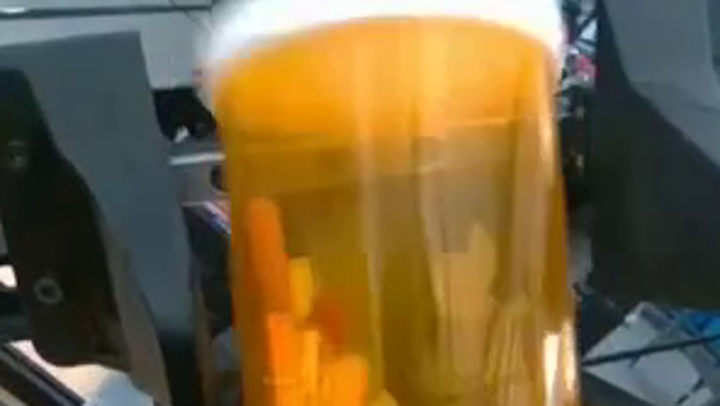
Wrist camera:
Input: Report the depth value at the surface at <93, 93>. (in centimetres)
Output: Looks like 12.5 centimetres.
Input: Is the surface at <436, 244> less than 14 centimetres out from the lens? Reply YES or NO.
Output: YES.
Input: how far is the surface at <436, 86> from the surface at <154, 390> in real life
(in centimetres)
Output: I'd say 4.7 centimetres.
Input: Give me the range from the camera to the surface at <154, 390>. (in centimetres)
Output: I'd say 8.9 centimetres.
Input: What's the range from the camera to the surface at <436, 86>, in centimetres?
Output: 8.8 centimetres or so.
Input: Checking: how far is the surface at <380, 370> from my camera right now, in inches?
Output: Depth: 3.4 inches.
